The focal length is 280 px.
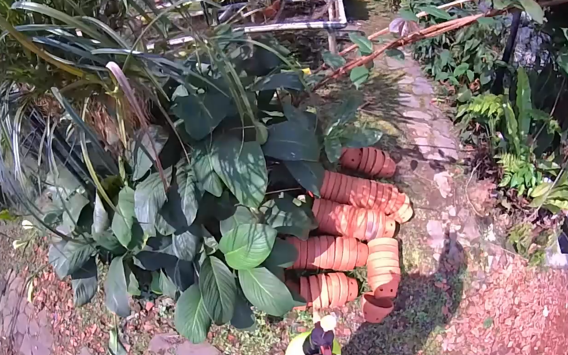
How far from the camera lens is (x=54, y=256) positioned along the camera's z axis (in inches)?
40.24

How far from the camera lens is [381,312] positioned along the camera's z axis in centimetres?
119.2

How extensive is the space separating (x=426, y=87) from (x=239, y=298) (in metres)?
2.29

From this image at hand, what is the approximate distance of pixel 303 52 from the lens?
284.0 centimetres

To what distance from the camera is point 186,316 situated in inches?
37.02

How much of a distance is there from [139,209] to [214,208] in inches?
12.53

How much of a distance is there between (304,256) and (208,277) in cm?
49.5

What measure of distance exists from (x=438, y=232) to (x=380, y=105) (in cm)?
115.1

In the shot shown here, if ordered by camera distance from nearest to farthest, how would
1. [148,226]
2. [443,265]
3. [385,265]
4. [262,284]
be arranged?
[148,226]
[262,284]
[385,265]
[443,265]

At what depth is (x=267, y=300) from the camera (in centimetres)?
103.9

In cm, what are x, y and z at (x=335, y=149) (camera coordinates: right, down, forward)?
(23.3, -12.9, 125.8)

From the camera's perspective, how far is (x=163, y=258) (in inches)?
42.78

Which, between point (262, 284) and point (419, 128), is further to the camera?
point (419, 128)

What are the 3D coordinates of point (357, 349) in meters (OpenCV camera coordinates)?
(0.394, 0.836, 1.187)

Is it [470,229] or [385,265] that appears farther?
[470,229]

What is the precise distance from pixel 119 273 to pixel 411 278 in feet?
4.60

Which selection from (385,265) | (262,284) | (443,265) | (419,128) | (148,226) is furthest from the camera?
(419,128)

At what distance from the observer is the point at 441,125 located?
2.01 meters

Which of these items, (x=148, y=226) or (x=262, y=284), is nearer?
(x=148, y=226)

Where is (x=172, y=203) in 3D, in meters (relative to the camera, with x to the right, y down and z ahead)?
(-0.434, 0.095, 1.038)

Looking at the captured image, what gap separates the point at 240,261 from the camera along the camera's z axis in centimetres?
102.9

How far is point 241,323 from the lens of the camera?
1.10 meters

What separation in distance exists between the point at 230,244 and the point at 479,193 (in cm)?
155.7
